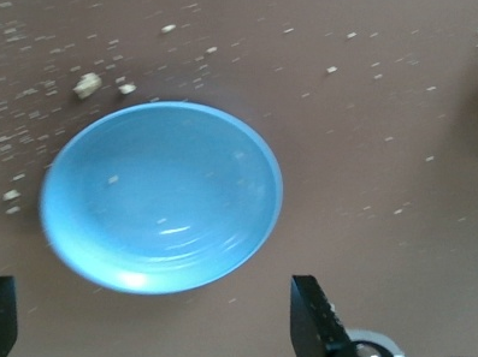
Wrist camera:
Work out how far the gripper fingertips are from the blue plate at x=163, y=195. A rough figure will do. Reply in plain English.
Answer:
From the fingertips, the distance to the blue plate at x=163, y=195 comes to 24 centimeters.
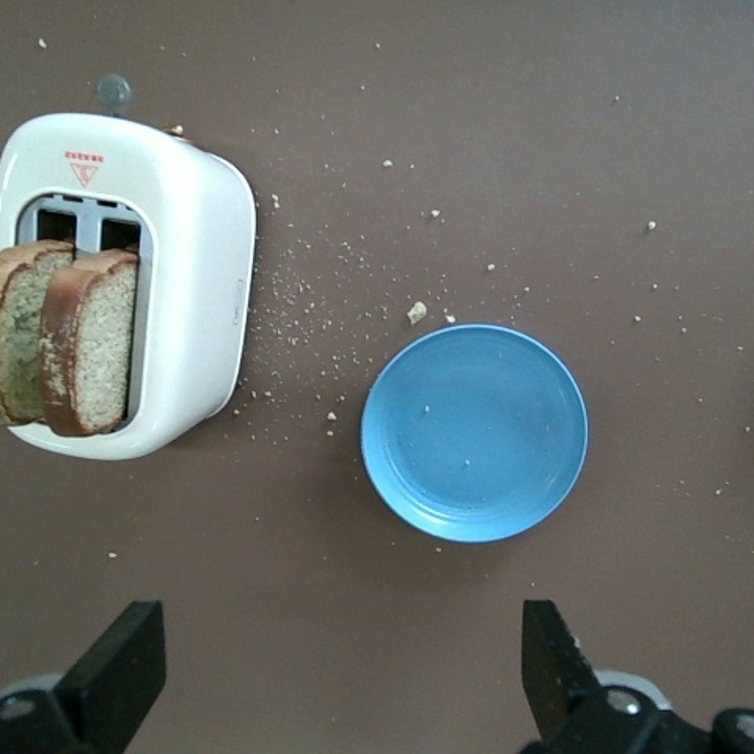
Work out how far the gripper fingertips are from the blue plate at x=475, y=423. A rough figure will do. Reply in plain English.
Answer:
From the fingertips, the distance to the blue plate at x=475, y=423 comes to 40 centimeters.
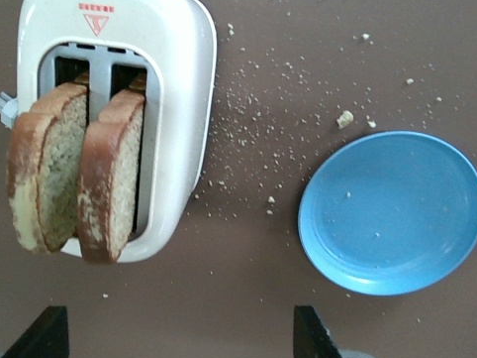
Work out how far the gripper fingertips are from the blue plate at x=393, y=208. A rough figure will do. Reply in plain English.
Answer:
From the fingertips, the distance to the blue plate at x=393, y=208 comes to 35 centimeters.
